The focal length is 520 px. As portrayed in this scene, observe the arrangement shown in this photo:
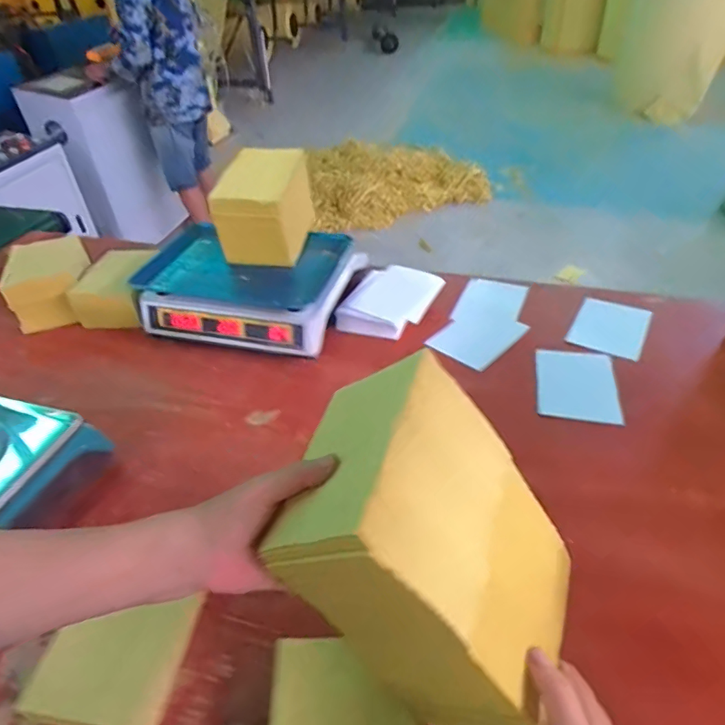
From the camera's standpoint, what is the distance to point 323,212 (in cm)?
278.2

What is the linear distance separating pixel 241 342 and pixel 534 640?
596 millimetres

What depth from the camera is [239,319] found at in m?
0.804

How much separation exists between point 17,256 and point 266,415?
2.121 feet

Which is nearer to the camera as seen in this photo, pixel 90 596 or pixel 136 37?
pixel 90 596

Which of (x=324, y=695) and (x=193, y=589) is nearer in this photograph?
(x=193, y=589)

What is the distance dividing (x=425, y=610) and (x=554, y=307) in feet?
2.253

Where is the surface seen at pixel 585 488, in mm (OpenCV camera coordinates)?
(258, 147, 598)

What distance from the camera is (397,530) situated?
0.317 meters

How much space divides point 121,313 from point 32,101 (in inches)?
58.81

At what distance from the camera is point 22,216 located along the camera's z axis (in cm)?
125.9

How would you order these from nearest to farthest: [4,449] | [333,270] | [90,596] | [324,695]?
[90,596], [324,695], [4,449], [333,270]

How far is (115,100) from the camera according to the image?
2.141 meters

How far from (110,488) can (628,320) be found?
2.706ft

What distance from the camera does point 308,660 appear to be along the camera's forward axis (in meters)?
0.448

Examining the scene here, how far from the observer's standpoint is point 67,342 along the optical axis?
2.984 ft

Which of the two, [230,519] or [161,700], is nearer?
[230,519]

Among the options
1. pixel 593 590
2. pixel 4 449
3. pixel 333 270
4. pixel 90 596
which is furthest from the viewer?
pixel 333 270

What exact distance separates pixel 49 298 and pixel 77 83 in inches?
69.02

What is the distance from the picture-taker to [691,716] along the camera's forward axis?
16.91 inches

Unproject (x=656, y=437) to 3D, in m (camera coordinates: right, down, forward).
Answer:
(0.380, 0.097, 0.666)

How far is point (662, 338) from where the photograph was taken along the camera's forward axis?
0.829 meters

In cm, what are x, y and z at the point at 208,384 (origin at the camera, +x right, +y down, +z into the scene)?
(-24.3, 3.4, 81.1)
